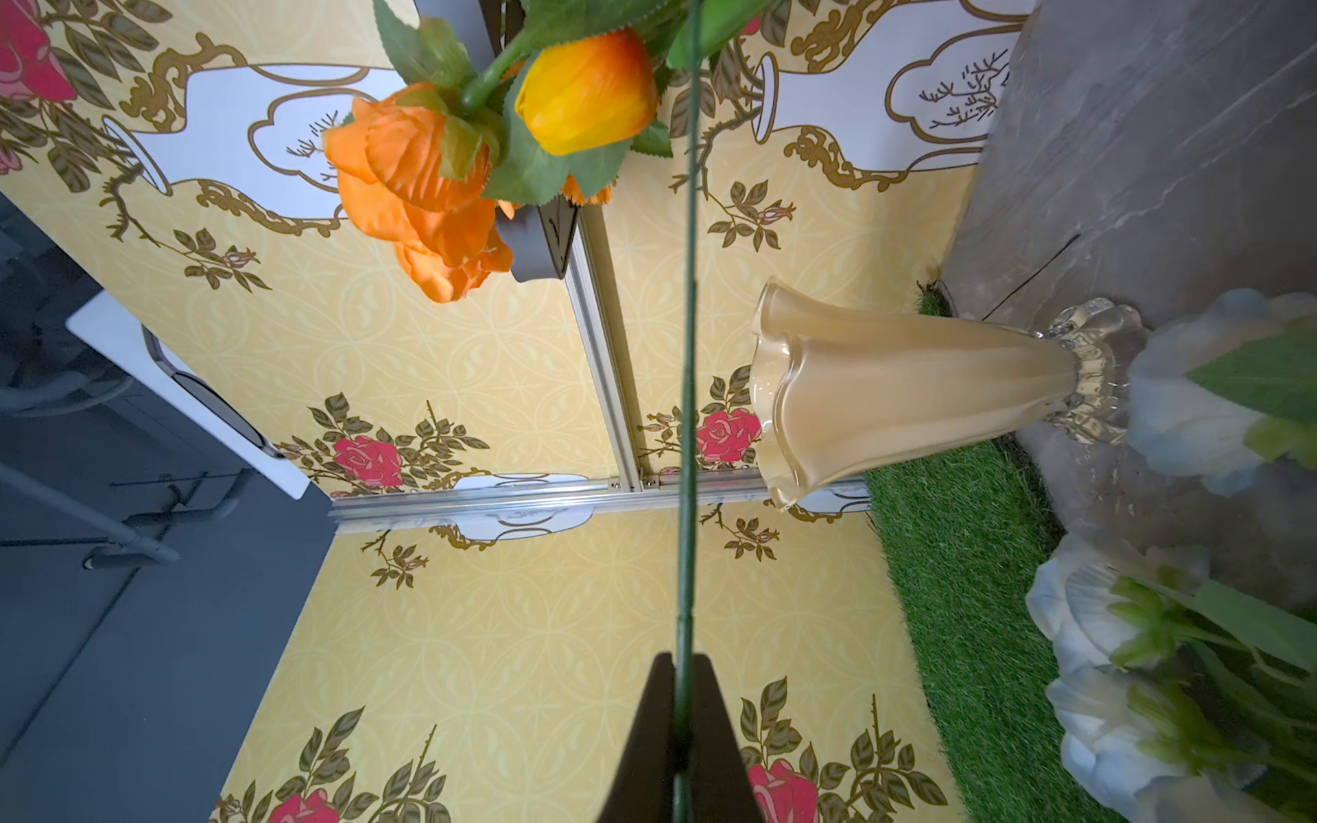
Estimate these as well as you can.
Q: If each object's y is its pixel distance from the top edge of the image, which is nearer zero, the cream-amber vase or the flower at pixel x=587, y=101?
A: the flower
Q: Turn the image upside down: which of the flower at pixel x=587, y=101 or the cream-amber vase would now appear lower?
A: the flower
Q: If a cloth is pulled across the picture starting from the left edge, which gets covered first: the flower at pixel x=587, y=101 or the cream-amber vase?
A: the flower
Q: If the cream-amber vase and the flower at pixel x=587, y=101 swapped places, would the cream-amber vase look bigger to the camera afterward?
A: yes
Q: If one arm comes in from the left edge of the photo and another from the right, which arm is farther from the cream-amber vase, right or left?
A: left
Q: To touch the cream-amber vase, would the camera have to travel farther than the flower at pixel x=587, y=101 is from it?
A: yes
